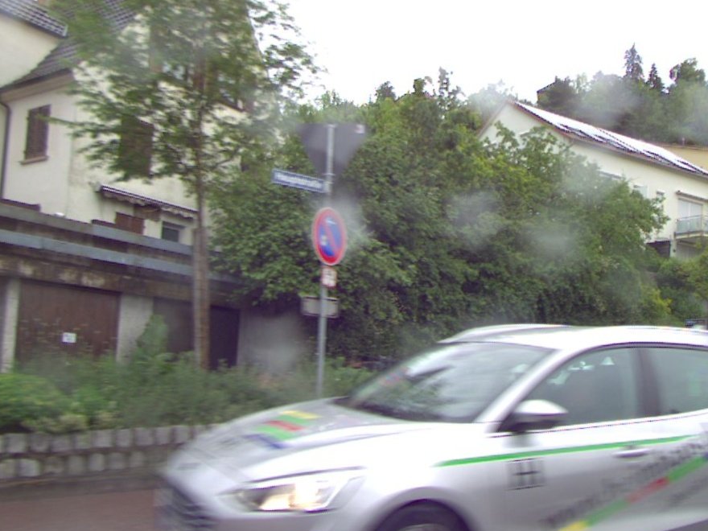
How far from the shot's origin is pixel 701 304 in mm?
38485

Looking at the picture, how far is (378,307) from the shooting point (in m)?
22.1

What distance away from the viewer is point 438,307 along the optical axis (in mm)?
23598

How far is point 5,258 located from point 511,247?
696 inches

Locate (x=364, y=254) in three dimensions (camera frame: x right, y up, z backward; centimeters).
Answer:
(26, 25, -1986)

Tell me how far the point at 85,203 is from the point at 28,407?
15.8 m

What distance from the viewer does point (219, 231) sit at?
832 inches

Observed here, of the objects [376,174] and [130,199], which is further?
[130,199]

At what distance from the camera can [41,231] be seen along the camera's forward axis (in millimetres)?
17464

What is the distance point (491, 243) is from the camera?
81.5 ft

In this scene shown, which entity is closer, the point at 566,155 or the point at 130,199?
the point at 130,199

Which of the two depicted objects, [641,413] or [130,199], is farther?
[130,199]

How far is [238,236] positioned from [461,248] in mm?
9811

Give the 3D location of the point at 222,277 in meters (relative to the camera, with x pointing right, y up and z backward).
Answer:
(-3.59, -0.35, -21.76)

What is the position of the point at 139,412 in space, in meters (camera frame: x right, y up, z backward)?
(-1.90, -1.26, -7.00)

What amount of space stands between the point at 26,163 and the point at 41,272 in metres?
6.05

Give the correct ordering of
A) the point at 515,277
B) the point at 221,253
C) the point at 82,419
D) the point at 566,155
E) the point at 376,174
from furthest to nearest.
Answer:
the point at 566,155 → the point at 515,277 → the point at 376,174 → the point at 221,253 → the point at 82,419

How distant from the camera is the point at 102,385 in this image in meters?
7.10

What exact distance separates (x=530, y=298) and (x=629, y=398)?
20690 millimetres

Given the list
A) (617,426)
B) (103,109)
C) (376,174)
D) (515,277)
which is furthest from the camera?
(515,277)

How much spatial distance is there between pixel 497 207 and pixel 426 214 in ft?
17.4

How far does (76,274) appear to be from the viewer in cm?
1778

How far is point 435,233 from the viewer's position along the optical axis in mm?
24452
